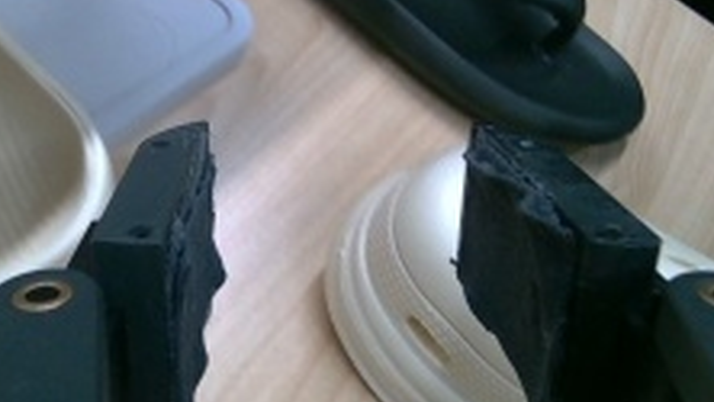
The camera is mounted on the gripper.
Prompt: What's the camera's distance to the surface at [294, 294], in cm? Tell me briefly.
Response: Roughly 25.0 centimetres.

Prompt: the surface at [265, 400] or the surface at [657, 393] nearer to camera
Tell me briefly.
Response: The nearer one is the surface at [657, 393].

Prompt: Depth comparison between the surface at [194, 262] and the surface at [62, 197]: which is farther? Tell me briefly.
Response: The surface at [62, 197] is further.

